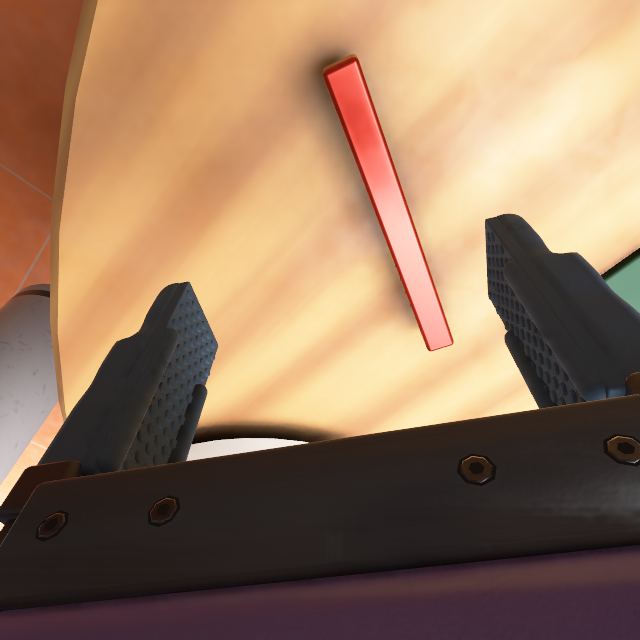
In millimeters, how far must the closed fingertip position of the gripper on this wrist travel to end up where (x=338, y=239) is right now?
77

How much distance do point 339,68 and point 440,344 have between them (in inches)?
5.31

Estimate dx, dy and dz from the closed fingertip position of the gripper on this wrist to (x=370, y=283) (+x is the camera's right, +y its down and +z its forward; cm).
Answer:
(2.0, -0.8, 8.5)

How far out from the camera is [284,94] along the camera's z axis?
0.189 meters

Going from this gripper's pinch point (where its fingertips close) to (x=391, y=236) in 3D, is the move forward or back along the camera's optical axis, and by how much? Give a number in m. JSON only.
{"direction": "forward", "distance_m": 0.048}

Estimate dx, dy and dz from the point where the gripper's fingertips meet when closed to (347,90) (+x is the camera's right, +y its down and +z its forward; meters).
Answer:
(0.004, -0.073, 0.016)

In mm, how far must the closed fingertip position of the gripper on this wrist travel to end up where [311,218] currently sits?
77

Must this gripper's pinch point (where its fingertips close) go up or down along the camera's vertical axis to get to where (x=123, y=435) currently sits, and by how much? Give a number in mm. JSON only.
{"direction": "down", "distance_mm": 35}

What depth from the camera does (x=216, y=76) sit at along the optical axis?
0.186 metres

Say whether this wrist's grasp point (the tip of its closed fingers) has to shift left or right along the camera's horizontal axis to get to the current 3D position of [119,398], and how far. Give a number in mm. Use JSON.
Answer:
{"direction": "left", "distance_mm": 53}

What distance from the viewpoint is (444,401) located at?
285 millimetres

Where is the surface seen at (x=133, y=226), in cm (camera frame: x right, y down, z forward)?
(-9.0, -4.5, 22.3)

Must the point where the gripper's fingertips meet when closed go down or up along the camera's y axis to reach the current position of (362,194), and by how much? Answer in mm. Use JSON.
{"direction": "up", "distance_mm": 47}

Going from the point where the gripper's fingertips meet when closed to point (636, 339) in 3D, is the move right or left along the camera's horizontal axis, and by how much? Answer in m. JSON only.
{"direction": "right", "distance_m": 0.051}

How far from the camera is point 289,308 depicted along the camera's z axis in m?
0.248

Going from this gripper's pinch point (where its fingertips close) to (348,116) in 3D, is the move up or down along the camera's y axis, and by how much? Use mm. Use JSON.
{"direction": "up", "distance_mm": 66}

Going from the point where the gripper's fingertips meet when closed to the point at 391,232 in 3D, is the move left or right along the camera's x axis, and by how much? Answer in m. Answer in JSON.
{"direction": "right", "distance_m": 0.025}

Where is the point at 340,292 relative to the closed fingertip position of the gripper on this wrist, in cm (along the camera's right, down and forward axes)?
(0.4, -0.4, 8.9)
